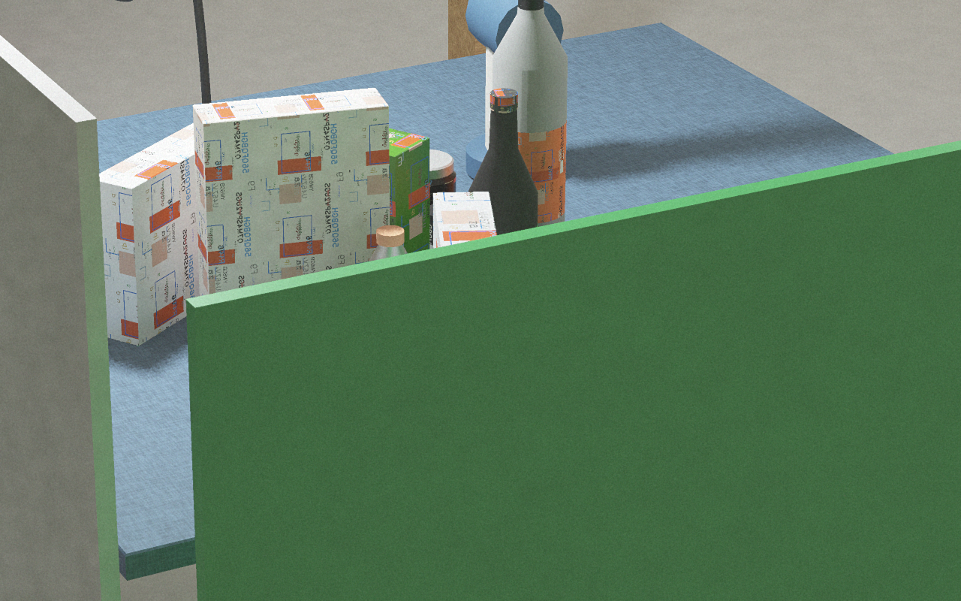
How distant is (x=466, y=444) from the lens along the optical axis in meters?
2.770

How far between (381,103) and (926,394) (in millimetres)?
674

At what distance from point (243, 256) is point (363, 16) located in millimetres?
3568

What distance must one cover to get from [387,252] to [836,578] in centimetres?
59.6

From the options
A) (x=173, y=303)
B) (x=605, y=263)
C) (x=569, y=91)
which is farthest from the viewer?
(x=569, y=91)

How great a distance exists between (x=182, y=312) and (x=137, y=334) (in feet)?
0.279

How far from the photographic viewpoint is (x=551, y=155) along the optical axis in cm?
353.3

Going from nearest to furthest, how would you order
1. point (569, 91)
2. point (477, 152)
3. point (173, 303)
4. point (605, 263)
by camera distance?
point (605, 263), point (173, 303), point (477, 152), point (569, 91)

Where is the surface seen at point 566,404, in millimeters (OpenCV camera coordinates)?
(80, 97, 2808)

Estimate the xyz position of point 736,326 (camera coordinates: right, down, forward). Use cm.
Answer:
(24.4, 2.5, 287.1)

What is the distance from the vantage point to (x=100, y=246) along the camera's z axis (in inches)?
108.58

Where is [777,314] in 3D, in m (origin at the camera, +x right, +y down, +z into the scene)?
(0.285, 0.013, 2.890)

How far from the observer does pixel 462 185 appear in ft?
12.379

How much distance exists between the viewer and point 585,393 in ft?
9.234

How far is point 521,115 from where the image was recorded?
3.505m

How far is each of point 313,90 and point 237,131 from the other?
2.903 ft

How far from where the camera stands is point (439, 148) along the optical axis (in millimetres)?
3890

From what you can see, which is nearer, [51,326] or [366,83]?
[51,326]

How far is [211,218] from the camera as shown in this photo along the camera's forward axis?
10.620 feet

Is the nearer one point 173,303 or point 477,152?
point 173,303

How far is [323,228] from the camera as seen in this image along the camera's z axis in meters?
3.279

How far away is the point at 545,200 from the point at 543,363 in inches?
31.30

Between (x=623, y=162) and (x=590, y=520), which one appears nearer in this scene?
(x=590, y=520)
